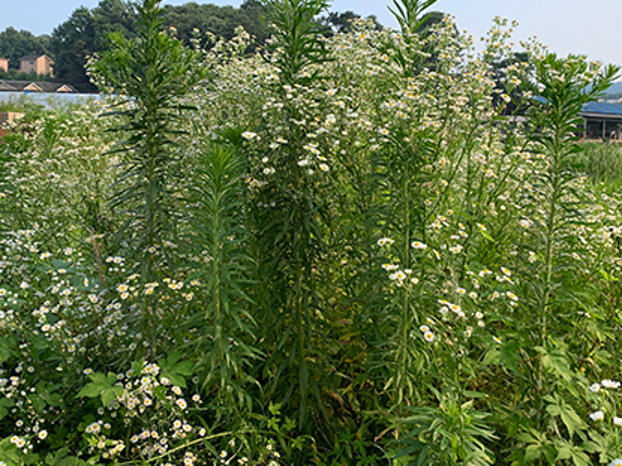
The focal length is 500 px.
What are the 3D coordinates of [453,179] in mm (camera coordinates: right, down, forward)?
(846, -326, 2998)

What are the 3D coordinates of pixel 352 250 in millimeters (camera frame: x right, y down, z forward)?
(211, 87, 2569)

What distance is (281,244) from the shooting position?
98.5 inches

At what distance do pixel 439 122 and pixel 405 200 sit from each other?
0.93m

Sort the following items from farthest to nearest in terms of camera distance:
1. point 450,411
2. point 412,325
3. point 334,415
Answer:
point 334,415 > point 412,325 > point 450,411

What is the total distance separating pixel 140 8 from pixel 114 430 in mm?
2042

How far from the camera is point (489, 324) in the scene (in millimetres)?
2766

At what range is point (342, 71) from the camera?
10.9 ft

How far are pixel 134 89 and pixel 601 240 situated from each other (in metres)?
2.63

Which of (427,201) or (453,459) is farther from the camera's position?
(427,201)

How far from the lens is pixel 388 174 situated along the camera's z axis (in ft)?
7.86

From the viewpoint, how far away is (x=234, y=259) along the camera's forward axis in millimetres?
2274

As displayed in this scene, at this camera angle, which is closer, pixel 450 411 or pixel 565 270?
pixel 450 411

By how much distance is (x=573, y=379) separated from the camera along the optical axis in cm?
231

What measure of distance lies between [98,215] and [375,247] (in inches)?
76.8

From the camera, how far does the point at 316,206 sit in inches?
96.7

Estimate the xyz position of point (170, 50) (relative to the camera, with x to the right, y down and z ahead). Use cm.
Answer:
(-69, -89, 236)

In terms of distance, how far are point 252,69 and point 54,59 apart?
71701 mm

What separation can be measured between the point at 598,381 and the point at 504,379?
46 cm

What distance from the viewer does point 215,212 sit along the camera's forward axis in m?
2.15

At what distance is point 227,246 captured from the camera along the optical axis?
86.1 inches

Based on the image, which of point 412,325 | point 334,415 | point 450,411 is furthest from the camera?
point 334,415

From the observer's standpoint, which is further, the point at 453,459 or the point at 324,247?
the point at 324,247
